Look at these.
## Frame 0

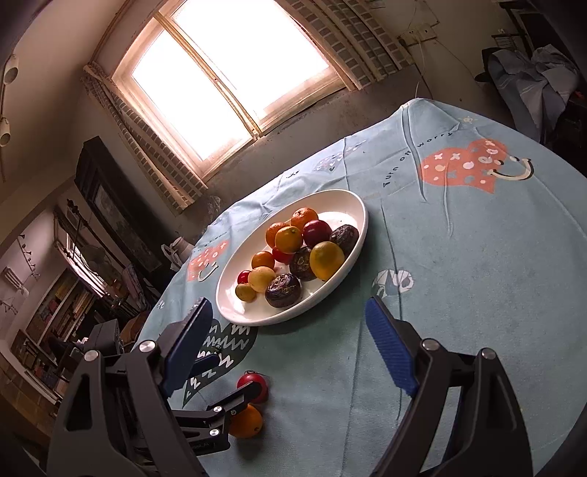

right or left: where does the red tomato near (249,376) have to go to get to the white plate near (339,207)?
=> Right
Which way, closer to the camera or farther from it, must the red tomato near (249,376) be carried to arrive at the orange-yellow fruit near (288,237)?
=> Farther
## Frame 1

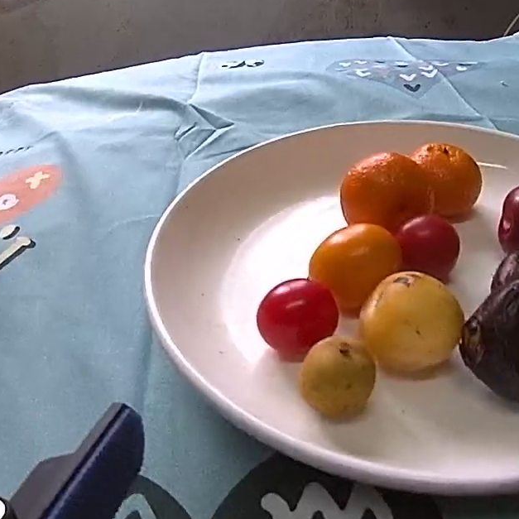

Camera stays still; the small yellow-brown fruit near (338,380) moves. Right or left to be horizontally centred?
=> Left
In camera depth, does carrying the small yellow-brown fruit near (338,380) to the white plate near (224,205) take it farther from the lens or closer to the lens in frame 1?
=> Farther
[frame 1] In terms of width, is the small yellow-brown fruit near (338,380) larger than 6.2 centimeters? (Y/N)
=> N
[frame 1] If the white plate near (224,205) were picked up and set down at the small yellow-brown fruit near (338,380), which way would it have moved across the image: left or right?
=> Right
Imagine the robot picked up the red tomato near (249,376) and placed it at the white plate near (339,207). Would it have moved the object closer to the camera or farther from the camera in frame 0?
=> Farther
